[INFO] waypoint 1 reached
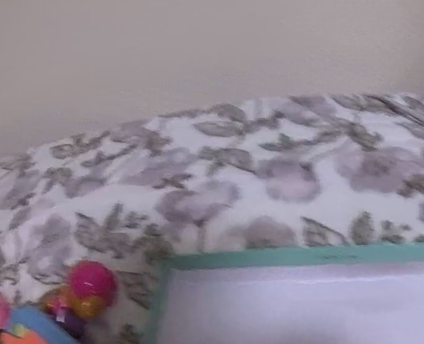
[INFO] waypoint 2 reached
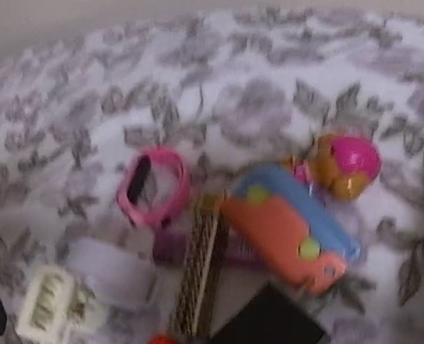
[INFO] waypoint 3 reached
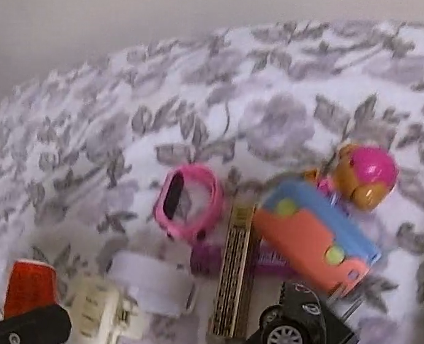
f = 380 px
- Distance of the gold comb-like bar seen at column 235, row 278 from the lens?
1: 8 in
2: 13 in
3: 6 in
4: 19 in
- 1
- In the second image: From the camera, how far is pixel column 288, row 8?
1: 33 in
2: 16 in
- 2
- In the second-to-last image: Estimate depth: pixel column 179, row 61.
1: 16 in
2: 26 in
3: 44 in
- 1
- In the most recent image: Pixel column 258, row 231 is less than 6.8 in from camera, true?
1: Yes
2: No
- 2
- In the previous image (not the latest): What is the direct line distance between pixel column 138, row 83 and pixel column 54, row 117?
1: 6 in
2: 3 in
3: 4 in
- 3
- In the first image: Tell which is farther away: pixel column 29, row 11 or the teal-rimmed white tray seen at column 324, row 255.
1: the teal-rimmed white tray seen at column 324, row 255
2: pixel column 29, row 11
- 2
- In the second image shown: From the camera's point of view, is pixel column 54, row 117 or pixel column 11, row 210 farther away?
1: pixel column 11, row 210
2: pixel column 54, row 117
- 2
